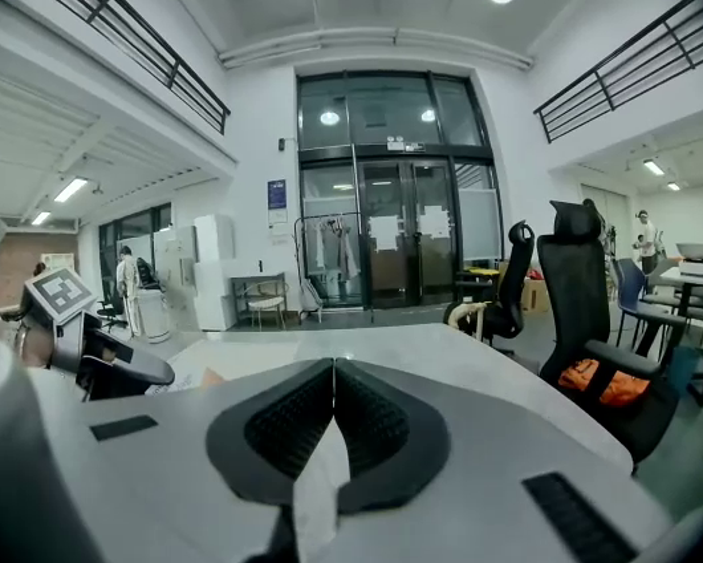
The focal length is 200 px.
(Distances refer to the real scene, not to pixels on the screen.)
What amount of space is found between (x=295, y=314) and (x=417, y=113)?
3842mm

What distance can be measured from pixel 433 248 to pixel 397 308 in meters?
1.065

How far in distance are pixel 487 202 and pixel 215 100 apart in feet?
15.319

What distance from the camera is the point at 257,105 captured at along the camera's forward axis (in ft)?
7.729

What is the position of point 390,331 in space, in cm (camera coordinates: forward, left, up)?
(58.9, -11.6, -14.8)

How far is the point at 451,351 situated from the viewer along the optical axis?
16.94 inches

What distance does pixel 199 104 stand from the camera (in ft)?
5.547

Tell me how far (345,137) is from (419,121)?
132.4 cm

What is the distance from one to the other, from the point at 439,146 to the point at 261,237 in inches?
122.15

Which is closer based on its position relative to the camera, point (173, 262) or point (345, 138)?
point (173, 262)

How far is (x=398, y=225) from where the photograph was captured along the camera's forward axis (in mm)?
2906

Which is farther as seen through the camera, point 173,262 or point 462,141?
point 462,141

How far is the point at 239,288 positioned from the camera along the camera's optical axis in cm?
261.9

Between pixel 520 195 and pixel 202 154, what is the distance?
4576 millimetres

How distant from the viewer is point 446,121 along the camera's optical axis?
8.902ft

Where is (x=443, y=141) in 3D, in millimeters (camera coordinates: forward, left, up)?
(2741, -1567, 2277)

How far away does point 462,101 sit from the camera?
8.692ft

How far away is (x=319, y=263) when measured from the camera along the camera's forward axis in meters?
2.506

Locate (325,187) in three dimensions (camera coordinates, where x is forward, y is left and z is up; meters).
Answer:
(2.847, 0.385, 1.425)

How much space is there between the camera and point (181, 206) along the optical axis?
8.422 ft
